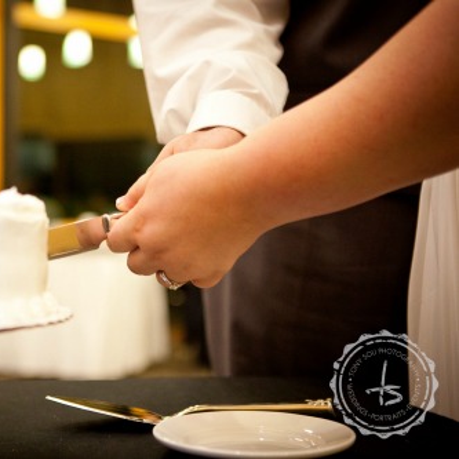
In the actual world, the white plate at <254, 434> is how far from the shirt cuff at <229, 113>?
1) 0.47 m
2) 0.88 m
1) 0.47 m
From the camera's point of view, is the white plate at <254, 434> or the shirt cuff at <229, 113> farther away?
1) the white plate
2) the shirt cuff
2) the shirt cuff
Work out how long the white plate at <254, 434> is.
1) 0.17 m
2) 0.29 m
1) 0.17 m
What's the range from the camera to the serving utensil at <192, 410>?
1) 0.16 m
2) 0.62 m
3) 1.21 m
4) 0.31 m
3) 1.21 m
